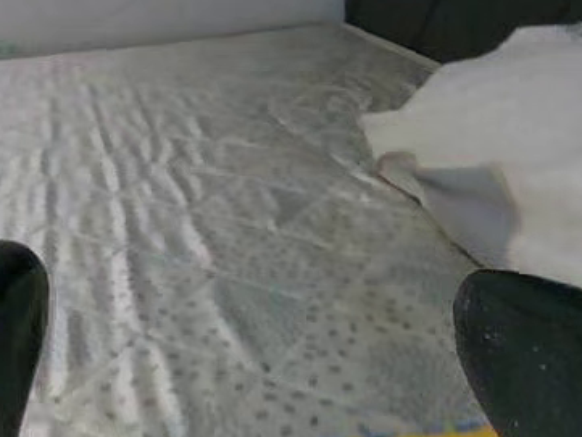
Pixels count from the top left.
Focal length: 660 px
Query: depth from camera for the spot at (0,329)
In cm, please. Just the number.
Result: 7.8
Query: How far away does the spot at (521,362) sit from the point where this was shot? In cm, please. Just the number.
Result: 8.9
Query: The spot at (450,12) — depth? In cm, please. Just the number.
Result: 107.6
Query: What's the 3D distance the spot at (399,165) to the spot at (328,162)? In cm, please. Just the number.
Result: 12.5
